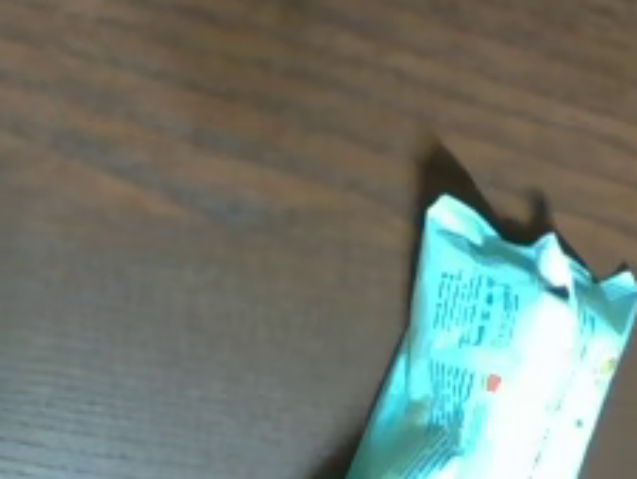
Query: How far does point column 587, row 403 lie from the point of view of this shot in inches?
Result: Approximately 11.1 inches.
Query: How far is point column 460, row 21 from me, looking through this camera in inches?
Result: Approximately 11.7 inches.
Query: What is the distance between point column 117, row 350 and point column 460, row 21, measured point to point in inches?
Result: Approximately 5.9 inches.
Query: the depth at point column 117, row 350 in inches?
Result: Approximately 11.3 inches.
Query: does point column 324, row 355 sit further than 20 inches away from the lens
Result: No.
